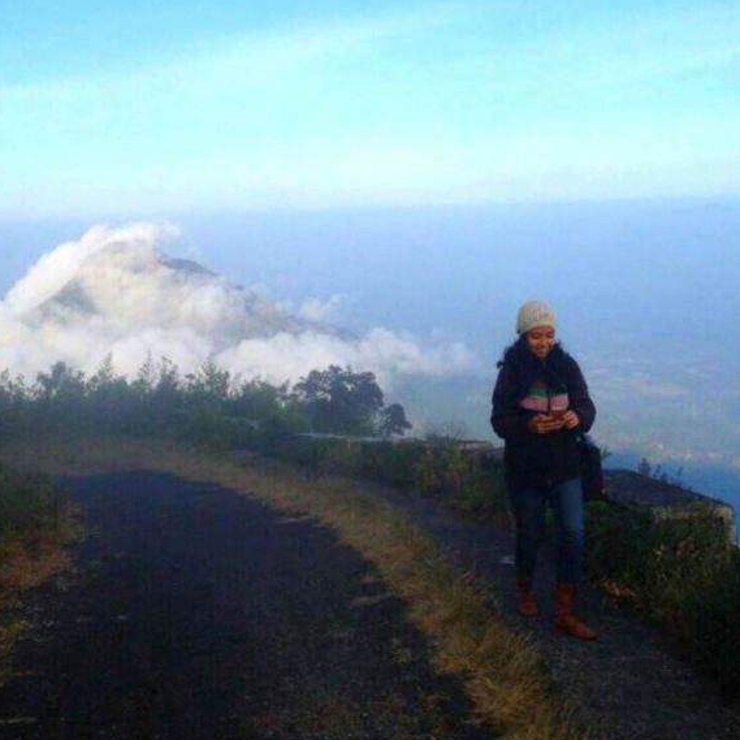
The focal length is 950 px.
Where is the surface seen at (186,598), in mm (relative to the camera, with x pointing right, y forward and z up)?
(-1308, 6835, -1634)

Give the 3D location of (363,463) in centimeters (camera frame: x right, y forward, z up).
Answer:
(-8, 1229, -121)

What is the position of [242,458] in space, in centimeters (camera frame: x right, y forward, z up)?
(-195, 1460, -136)

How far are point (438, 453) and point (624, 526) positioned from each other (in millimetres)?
4714

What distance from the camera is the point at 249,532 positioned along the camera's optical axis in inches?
367

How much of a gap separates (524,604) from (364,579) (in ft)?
4.86

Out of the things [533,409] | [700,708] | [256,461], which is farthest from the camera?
[256,461]

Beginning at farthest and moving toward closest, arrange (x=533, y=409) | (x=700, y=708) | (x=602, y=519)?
(x=602, y=519)
(x=533, y=409)
(x=700, y=708)

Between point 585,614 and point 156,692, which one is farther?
point 585,614

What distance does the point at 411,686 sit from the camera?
4.90 m

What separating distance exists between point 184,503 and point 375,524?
3.49m

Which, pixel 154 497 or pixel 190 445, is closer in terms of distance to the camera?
pixel 154 497

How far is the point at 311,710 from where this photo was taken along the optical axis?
4.69 metres

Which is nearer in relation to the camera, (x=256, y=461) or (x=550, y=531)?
(x=550, y=531)

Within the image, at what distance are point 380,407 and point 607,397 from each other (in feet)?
192

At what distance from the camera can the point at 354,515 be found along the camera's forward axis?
9349 millimetres

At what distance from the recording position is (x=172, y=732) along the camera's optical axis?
4.42m

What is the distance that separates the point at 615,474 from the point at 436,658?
3.80m

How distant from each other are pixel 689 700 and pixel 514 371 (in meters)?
2.03

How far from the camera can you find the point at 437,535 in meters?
8.40

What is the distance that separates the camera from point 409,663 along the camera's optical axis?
519 centimetres

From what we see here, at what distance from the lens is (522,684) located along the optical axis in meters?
4.62

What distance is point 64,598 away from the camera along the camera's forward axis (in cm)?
694
